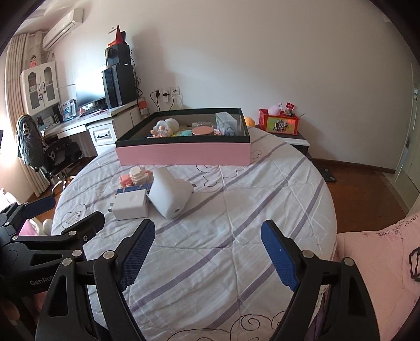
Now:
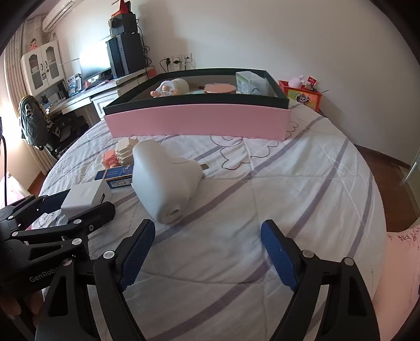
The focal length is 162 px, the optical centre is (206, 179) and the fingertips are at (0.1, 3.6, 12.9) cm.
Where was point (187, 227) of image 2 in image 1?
[183, 220]
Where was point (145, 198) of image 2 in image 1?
[158, 203]
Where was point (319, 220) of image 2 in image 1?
[268, 212]
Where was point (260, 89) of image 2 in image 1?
[232, 128]
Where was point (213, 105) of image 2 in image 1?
[197, 144]
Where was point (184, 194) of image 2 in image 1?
[184, 200]
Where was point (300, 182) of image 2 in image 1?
[256, 191]
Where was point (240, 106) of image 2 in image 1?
[216, 144]
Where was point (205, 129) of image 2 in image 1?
[192, 160]
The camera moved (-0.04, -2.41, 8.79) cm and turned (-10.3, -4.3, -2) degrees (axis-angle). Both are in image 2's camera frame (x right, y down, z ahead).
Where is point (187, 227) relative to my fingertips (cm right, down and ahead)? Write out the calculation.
In image 1: (183, 220)
Lens distortion: small
Corrected for the turn = (183, 220) rotated by (10.3, 4.3, 2) degrees = (195, 189)
Parallax in y = 189 - 227 = -38 px
Pixels from centre = 189 - 179 = 10 px
Depth = (focal length * move down - pixels from centre * move ahead) / parallax = (162 * (-2.41) - 10 * 8.79) / (-38) = (-390.42 - 87.9) / (-38) = -478.32 / (-38) = 12.6 cm
Right of the camera: about -1.6 cm
Down from the camera: about 3.9 cm
From the fingertips = (right, down, depth) - fingertips = (-1.6, 3.9, 12.6) - (0.1, 3.6, 12.9) = (-1.7, 0.3, -0.3) cm
Between the fingers? yes
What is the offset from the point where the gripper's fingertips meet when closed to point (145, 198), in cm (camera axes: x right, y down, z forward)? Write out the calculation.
In image 1: (158, 203)
Lens distortion: small
Corrected for the turn = (158, 203) rotated by (10.3, 4.3, 2) degrees = (171, 172)
Parallax in x = 171 - 145 = 26 px
Pixels from centre = 171 - 206 = -35 px
Depth = (focal length * move right - pixels from centre * move ahead) / parallax = (162 * (-0.04) - (-35) * 8.79) / 26 = (-6.48 - (-307.65)) / 26 = 301.17 / 26 = 11.6 cm
Right of the camera: about -4.7 cm
Down from the camera: about 1.4 cm
From the fingertips = (right, down, depth) - fingertips = (-4.7, 1.4, 11.6) - (0.1, 3.6, 12.9) = (-4.8, -2.2, -1.3) cm
Between the fingers? no
